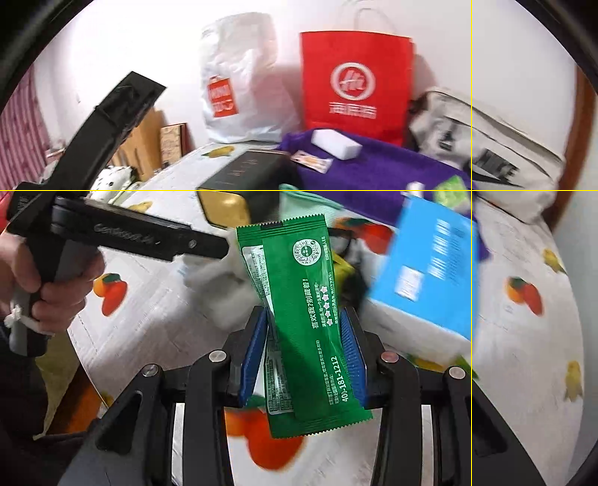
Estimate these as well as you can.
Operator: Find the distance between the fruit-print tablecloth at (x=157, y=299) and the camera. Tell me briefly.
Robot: Maybe 21.3 centimeters.
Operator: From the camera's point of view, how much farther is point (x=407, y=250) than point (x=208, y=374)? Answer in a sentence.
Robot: Depth difference is 11.4 centimeters.
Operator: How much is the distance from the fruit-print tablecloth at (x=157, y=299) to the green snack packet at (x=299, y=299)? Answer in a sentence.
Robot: They're about 18.5 centimeters apart.
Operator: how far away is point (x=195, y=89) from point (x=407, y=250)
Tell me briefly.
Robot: Somewhere around 86.5 centimeters.
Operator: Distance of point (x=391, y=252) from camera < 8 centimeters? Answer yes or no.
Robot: No
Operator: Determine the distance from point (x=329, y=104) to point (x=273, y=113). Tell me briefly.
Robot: Around 12.5 centimeters.
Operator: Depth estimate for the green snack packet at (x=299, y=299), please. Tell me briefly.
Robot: 12.2 centimeters.
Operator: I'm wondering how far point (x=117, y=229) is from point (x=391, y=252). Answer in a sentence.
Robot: The distance is about 19.2 centimeters.
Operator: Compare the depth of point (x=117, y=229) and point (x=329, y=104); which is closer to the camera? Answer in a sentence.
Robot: It looks like point (x=117, y=229) is nearer.
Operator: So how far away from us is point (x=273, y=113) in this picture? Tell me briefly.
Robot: Depth: 43.7 centimeters.
